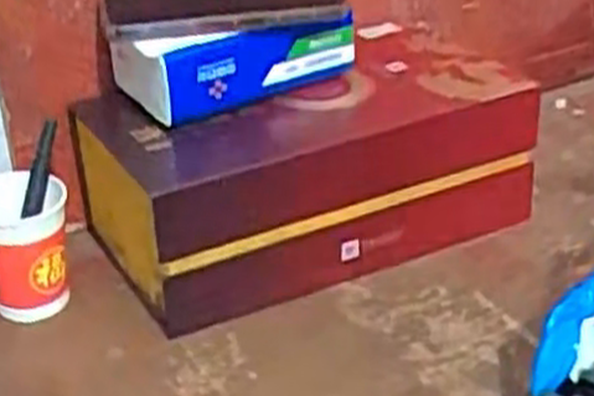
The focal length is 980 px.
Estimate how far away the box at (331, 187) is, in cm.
72.5
